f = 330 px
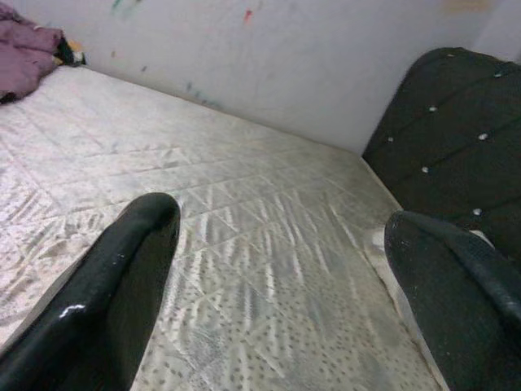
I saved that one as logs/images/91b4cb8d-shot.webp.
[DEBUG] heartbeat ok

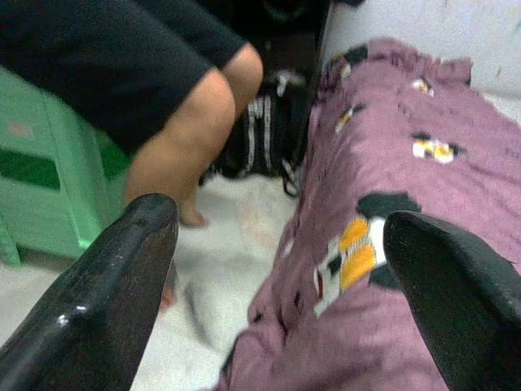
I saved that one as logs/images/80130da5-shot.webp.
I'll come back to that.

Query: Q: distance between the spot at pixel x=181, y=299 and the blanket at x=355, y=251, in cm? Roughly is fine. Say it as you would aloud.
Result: fifty-four centimetres
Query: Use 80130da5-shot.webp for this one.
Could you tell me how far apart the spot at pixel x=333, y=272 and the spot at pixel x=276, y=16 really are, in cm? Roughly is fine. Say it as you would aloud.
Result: eighty-one centimetres
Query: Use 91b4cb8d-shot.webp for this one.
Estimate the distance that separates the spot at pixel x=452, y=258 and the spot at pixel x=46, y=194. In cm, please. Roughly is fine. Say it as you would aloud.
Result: seventy-six centimetres
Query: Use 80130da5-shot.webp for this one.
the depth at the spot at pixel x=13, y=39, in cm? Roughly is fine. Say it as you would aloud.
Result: forty-six centimetres
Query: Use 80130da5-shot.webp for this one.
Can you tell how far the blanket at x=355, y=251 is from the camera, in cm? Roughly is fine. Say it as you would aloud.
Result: fifty centimetres
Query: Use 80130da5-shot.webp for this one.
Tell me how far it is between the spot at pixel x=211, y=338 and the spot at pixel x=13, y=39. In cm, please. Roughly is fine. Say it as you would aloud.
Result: sixty-nine centimetres
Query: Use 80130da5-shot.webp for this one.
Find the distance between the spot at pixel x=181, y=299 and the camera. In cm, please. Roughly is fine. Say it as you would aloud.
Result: eighty-seven centimetres
